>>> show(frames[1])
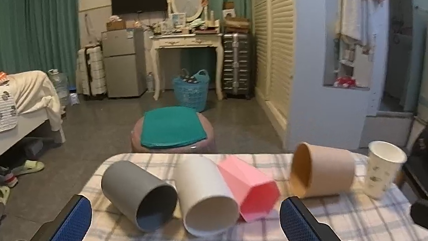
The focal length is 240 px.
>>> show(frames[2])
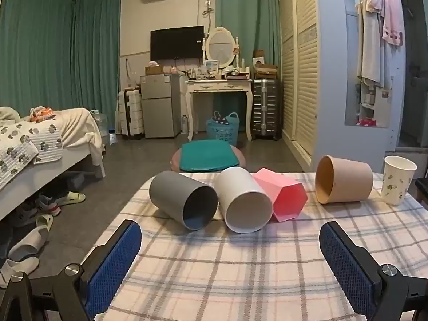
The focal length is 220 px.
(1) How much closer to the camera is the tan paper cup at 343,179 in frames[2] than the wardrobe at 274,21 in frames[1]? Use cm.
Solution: 134.2 cm.
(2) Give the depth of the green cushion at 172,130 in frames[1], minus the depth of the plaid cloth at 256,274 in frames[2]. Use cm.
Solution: 46.8 cm.
